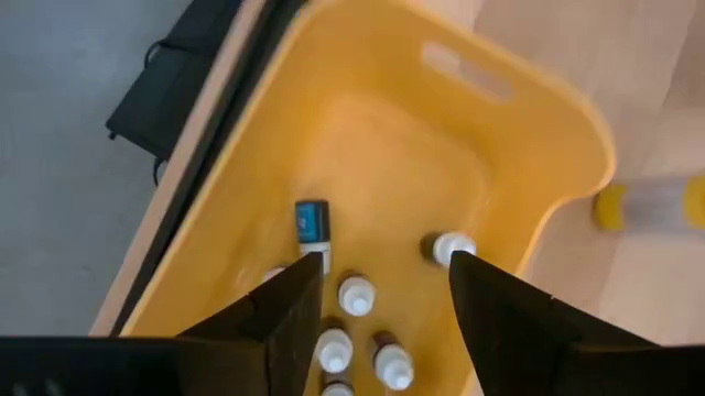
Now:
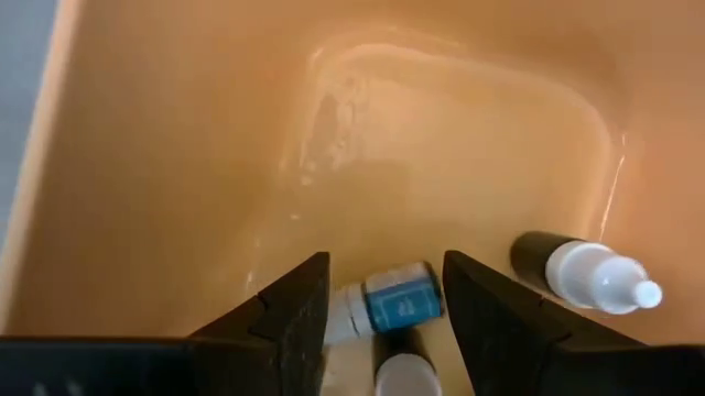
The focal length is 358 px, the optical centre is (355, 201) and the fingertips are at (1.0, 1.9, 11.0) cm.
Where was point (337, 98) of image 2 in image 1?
[337, 134]
